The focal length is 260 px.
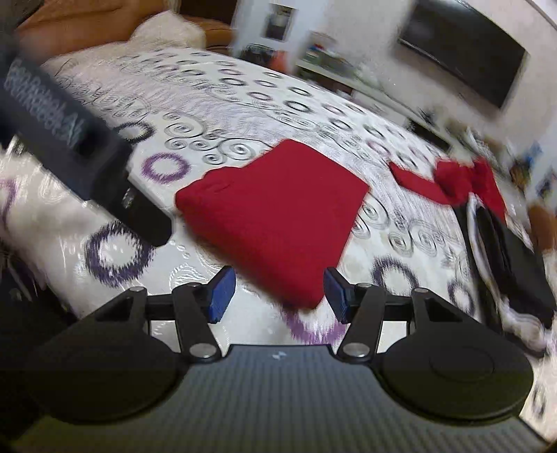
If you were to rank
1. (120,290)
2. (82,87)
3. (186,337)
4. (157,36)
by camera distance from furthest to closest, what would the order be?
(157,36)
(82,87)
(120,290)
(186,337)

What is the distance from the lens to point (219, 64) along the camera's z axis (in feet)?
2.312

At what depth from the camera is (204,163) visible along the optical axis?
30.0cm

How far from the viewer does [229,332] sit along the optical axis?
0.167 meters

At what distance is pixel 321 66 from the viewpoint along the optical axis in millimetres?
1871

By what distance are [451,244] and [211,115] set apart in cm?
44.4

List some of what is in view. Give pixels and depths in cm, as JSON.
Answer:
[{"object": "folded red garment", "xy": [275, 213], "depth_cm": 22.7}]

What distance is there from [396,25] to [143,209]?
95.48 inches

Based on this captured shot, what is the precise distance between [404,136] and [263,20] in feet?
6.709

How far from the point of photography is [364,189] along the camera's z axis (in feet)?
1.025

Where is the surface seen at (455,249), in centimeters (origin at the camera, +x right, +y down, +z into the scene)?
(27.2, 5.4, 33.2)

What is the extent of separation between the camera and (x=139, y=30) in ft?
3.832

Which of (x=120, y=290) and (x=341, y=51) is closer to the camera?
(x=120, y=290)

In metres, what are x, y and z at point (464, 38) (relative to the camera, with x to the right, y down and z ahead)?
(1.488, -1.417, 1.311)

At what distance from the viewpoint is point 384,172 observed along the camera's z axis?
1.444 ft

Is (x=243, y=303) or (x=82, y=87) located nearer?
(x=243, y=303)

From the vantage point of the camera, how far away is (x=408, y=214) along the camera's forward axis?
1.185 ft

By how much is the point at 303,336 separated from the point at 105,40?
5.979 ft
